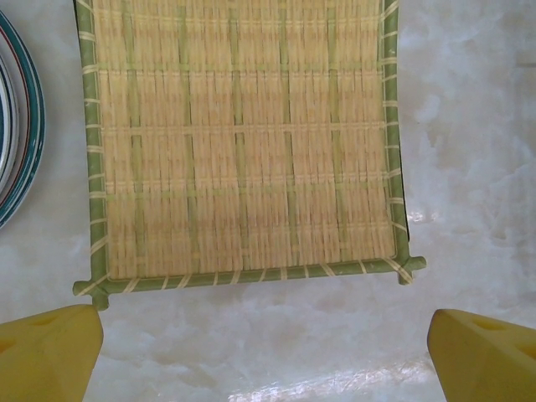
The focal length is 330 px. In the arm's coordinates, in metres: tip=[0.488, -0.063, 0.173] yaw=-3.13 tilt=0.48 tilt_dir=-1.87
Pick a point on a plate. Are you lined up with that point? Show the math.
Plate: at (30, 117)
Going straight down, the gripper lands at: (234, 253)
Offset right in the picture: about -0.126 m
Offset up in the picture: about 0.086 m
Picture right, in the arm's axes = (cos(yaw), sin(yaw)) = (cos(-3.13), sin(-3.13)) = (-1.000, -0.012)
Picture up, in the arm's axes = (-sin(yaw), cos(yaw)) = (0.012, -1.000)
Move = offset right * picture right + offset up * picture up = -0.126 * (-1.000, -0.012) + 0.086 * (0.012, -1.000) = (0.127, -0.084) m
Goal = tip + move = (0.488, -0.063) + (0.127, -0.084) = (0.615, -0.147) m
Length of the move = sqrt(0.127^2 + (-0.084)^2) = 0.152 m
Lined up (within 0.02 m)? 0.152 >= 0.02, so no
